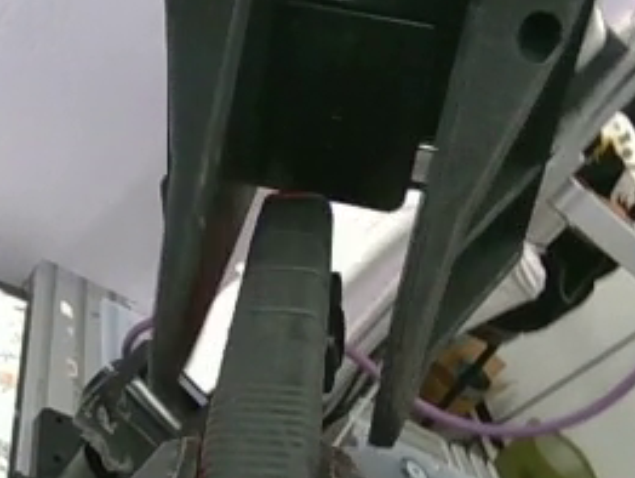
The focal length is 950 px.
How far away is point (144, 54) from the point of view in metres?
0.739

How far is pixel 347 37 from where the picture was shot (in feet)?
0.706

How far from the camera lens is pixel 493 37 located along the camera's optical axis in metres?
0.181

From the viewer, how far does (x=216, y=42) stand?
185 millimetres

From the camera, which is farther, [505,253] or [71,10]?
[71,10]

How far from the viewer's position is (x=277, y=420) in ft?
0.428

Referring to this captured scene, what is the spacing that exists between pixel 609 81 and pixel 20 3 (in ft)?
1.513

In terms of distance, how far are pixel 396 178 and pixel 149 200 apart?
1.972 feet

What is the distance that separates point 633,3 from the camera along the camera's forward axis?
0.789 meters

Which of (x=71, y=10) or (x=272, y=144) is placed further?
(x=71, y=10)

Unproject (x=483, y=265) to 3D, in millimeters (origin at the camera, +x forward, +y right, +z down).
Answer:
(224, 38, 7)

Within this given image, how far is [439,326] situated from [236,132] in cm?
5.6

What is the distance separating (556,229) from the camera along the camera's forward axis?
85.5 centimetres

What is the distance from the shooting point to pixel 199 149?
18.3 cm

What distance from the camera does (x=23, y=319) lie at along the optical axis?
2.437 ft

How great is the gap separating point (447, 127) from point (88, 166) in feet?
2.082

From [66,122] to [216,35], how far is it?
0.598m

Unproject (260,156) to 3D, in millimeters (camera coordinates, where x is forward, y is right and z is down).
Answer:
(222, -13, -19)

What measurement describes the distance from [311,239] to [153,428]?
0.367 m

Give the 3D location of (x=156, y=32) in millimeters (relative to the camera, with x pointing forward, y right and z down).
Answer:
(731, -122, -153)
